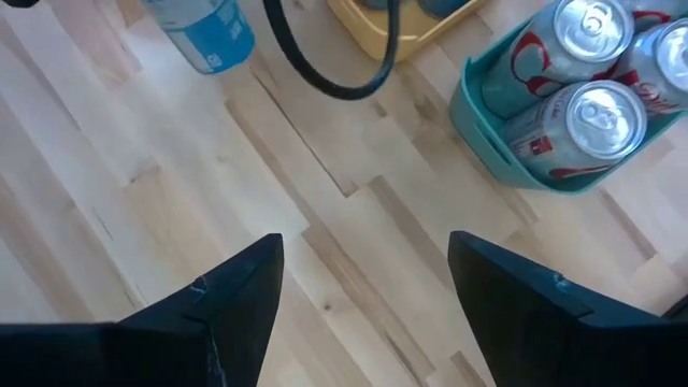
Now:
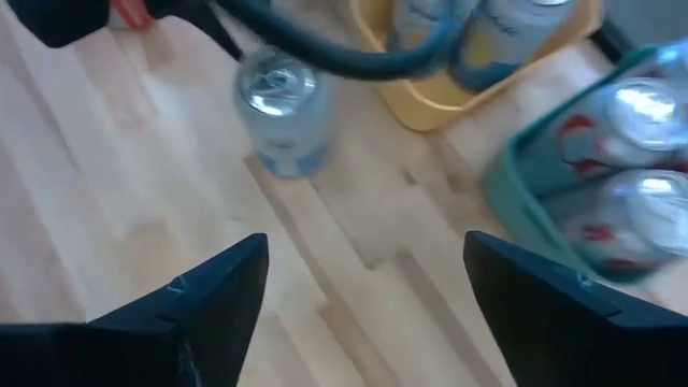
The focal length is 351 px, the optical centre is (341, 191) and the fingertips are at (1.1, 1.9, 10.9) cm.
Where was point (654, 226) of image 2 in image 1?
[590, 135]
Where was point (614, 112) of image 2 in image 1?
[560, 27]
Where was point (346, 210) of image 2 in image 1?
[322, 144]
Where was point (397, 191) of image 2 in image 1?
[370, 124]
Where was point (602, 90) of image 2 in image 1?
[554, 5]
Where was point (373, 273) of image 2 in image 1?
[350, 199]
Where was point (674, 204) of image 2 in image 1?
[611, 113]
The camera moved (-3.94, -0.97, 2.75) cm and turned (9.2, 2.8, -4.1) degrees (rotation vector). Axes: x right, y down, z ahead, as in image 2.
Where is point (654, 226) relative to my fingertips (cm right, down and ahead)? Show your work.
Match in image 1: (590, 135)
Lens distortion: small
Corrected for the turn = (590, 135) rotated by (-9.2, -2.8, 4.1) degrees = (564, 209)
Shift in x = 564 - 654 = -90 px
Pixels from centre = 564 - 341 = 223 px
Depth = (focal length * move right - pixels from centre * move ahead) / shift = (351 * (-3.94) - 223 * 2.75) / (-90) = (-1382.94 - 613.25) / (-90) = -1996.19 / (-90) = 22.2 cm
Right of the camera ~ 20.1 cm
Down from the camera ~ 2.2 cm
From the fingertips = (right, down, depth) - fingertips = (20.1, 2.2, 22.2) - (1.1, 1.9, 10.9) = (19.0, 0.3, 11.3) cm
Between the fingers? no
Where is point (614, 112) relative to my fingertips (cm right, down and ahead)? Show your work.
Match in image 1: (560, 27)
Lens distortion: small
Corrected for the turn = (560, 27) rotated by (-9.2, -2.8, 4.1) degrees = (534, 109)
Shift in x = 534 - 614 = -80 px
Pixels from centre = 534 - 341 = 193 px
Depth = (focal length * move right - pixels from centre * move ahead) / shift = (351 * (-3.94) - 193 * 2.75) / (-80) = (-1382.94 - 530.75) / (-80) = -1913.69 / (-80) = 23.9 cm
Right of the camera ~ 18.9 cm
Down from the camera ~ -5.5 cm
From the fingertips = (right, down, depth) - fingertips = (18.9, -5.5, 23.9) - (1.1, 1.9, 10.9) = (17.8, -7.4, 13.0) cm
Between the fingers? no
